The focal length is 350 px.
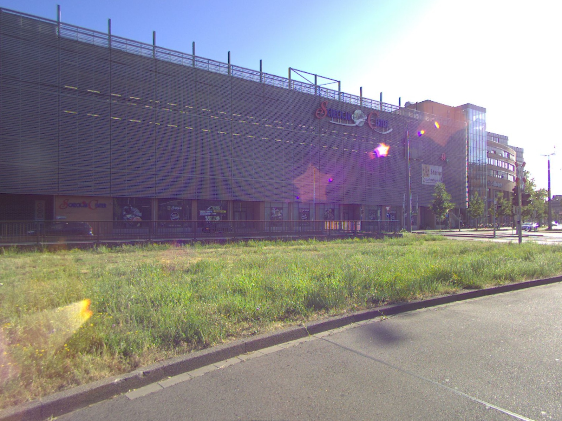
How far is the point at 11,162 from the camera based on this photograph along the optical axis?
115ft

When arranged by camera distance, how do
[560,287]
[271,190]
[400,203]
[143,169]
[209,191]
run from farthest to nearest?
[400,203]
[271,190]
[209,191]
[143,169]
[560,287]

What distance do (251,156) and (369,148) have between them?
3310cm

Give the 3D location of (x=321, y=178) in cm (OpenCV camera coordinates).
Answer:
(667, -513, 5868)

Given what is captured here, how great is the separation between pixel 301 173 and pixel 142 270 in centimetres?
4913

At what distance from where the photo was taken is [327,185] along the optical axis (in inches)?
2357

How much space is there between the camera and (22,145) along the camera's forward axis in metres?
35.5

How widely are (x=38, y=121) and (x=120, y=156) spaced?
890 centimetres

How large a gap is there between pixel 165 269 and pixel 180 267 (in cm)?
42

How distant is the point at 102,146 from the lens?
39.9 meters

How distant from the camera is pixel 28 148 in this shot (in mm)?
35845

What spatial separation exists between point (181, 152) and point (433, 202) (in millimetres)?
43841

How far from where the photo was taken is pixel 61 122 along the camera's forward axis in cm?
3767

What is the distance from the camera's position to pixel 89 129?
3946 centimetres

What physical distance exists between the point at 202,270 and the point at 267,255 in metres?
4.00

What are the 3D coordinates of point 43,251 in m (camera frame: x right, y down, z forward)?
(-9.80, 1.63, 13.70)

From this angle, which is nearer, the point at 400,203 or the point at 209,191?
the point at 209,191

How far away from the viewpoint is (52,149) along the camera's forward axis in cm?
3712

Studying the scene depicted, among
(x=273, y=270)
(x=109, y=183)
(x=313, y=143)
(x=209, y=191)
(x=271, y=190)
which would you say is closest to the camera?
(x=273, y=270)

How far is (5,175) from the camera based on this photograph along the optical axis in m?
34.7

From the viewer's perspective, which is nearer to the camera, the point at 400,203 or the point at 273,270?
the point at 273,270

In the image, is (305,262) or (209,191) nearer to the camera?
(305,262)

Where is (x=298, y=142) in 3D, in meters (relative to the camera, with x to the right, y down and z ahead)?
(2.73, -10.44, 55.90)
